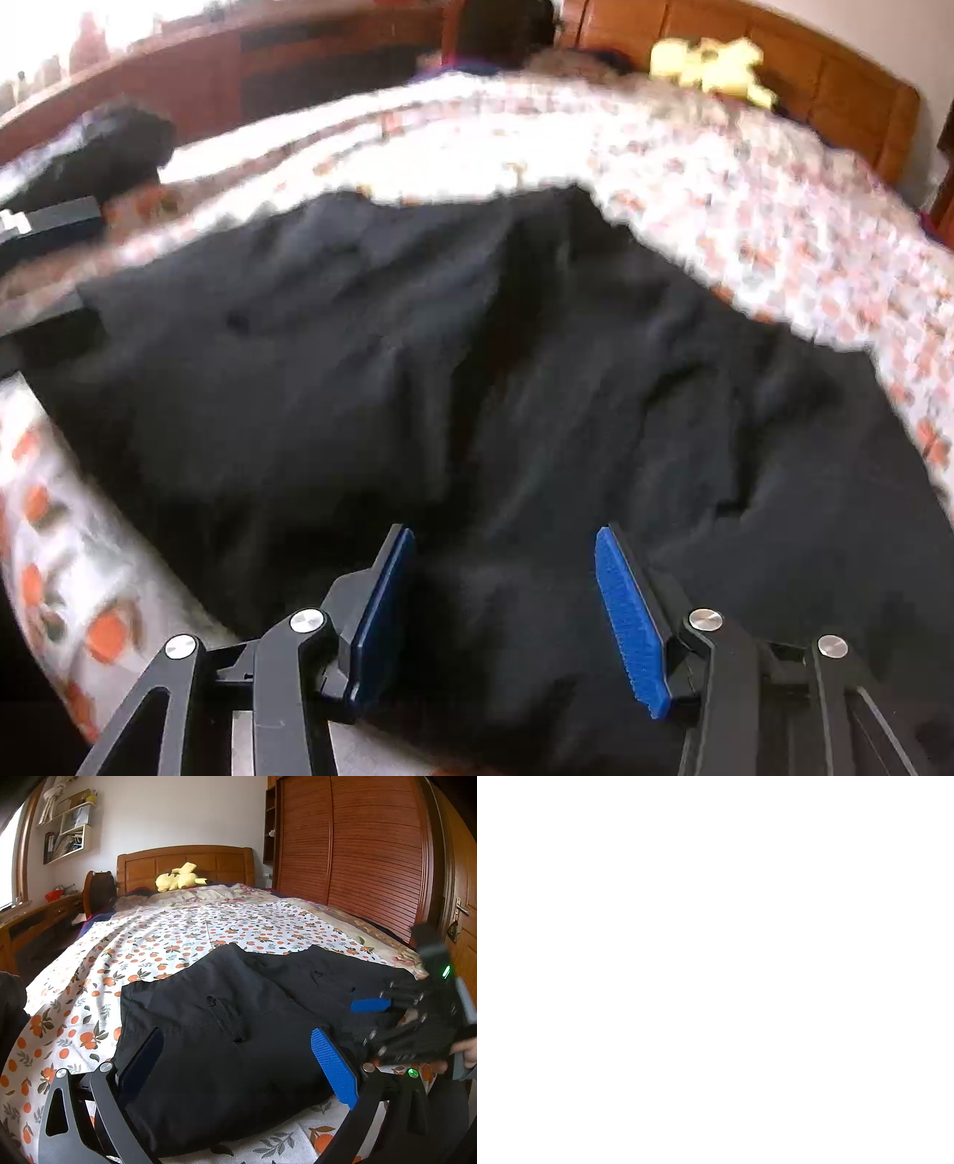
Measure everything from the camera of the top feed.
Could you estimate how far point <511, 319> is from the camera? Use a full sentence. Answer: The camera sees point <511, 319> at a depth of 19.7 centimetres.
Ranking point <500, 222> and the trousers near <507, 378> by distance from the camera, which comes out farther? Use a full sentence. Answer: Of point <500, 222> and the trousers near <507, 378>, the one sitting further away is point <500, 222>.
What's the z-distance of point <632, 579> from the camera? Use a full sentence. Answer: The z-distance from the camera to point <632, 579> is 8.6 centimetres.
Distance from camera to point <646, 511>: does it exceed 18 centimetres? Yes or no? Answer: No.
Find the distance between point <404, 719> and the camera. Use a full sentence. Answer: The distance from the camera to point <404, 719> is 9.6 centimetres.
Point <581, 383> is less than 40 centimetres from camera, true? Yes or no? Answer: Yes.
